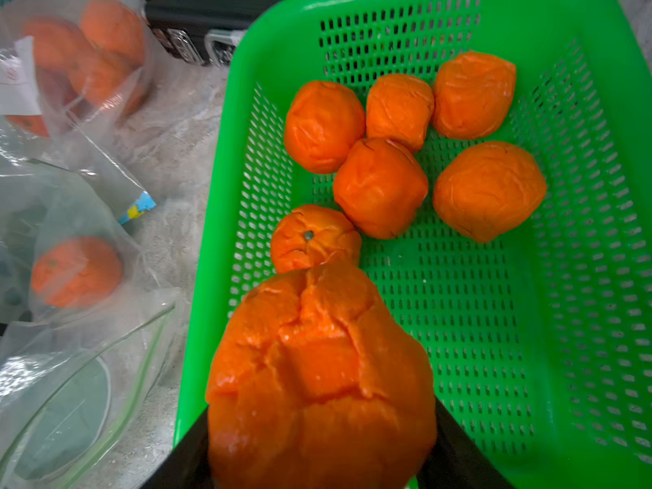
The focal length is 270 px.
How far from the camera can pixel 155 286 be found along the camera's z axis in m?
0.278

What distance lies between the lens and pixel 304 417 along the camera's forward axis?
0.064m

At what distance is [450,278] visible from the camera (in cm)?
23.2

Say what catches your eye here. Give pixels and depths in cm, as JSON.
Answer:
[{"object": "freed orange", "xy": [318, 381], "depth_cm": 6.9}]

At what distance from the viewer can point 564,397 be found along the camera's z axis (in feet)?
0.618

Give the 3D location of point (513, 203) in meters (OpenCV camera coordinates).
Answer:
(0.123, -0.025, 0.184)

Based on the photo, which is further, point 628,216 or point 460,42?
point 460,42

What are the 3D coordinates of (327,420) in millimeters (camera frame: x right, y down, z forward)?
(0, 38, 64)

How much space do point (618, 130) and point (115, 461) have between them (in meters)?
0.426

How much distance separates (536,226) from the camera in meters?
0.215

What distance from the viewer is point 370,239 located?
0.815 feet

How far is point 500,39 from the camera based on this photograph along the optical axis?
21.4 cm

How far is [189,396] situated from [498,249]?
247 millimetres

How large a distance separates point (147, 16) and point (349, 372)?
42.8cm

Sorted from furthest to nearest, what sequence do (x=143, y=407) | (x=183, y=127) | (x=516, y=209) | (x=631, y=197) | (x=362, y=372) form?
(x=183, y=127)
(x=143, y=407)
(x=516, y=209)
(x=631, y=197)
(x=362, y=372)

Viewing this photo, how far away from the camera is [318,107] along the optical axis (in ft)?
0.719

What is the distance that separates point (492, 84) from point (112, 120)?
39.9 cm

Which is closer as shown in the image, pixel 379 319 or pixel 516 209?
pixel 379 319
